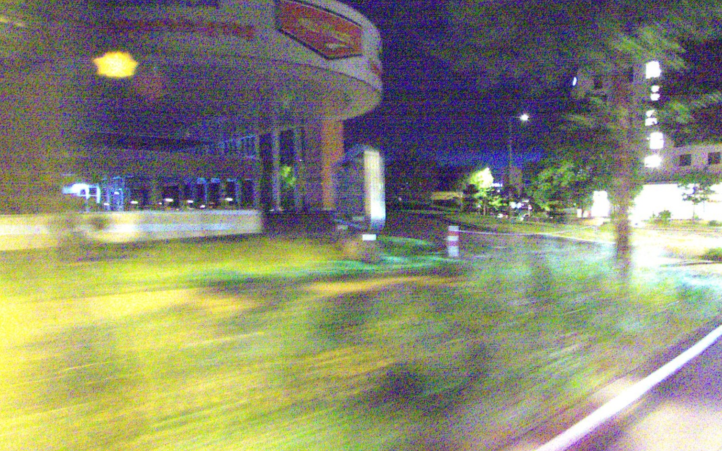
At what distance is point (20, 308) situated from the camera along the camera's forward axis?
6.02 m

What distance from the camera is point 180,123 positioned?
178 feet

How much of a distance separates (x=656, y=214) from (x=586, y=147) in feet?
34.8

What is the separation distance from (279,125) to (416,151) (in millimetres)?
25829

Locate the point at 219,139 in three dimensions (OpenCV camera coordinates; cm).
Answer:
(-2055, -1205, 6824)

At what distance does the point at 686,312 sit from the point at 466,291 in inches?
130

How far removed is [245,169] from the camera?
6152cm

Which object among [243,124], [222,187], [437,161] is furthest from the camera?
[437,161]

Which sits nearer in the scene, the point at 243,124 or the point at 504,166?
the point at 504,166

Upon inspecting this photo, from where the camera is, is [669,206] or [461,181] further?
[461,181]

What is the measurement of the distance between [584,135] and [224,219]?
45855 mm

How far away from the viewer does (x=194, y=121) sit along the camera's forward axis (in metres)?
52.9

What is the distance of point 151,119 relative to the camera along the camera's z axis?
167ft

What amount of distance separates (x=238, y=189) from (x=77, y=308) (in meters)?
61.9

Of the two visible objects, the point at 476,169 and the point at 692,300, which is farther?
the point at 476,169

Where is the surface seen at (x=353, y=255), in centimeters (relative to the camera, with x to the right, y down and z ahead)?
(-20, 75, 1265)

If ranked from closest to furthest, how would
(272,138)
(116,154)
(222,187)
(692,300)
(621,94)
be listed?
1. (692,300)
2. (621,94)
3. (116,154)
4. (272,138)
5. (222,187)

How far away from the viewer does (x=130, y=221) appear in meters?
13.8

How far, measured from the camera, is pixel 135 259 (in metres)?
10.1

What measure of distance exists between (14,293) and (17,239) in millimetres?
6346

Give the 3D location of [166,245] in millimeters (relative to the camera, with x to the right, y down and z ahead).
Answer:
(-5167, 512, 12438)

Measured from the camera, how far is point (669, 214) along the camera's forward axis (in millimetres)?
51034

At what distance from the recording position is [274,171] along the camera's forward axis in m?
59.9
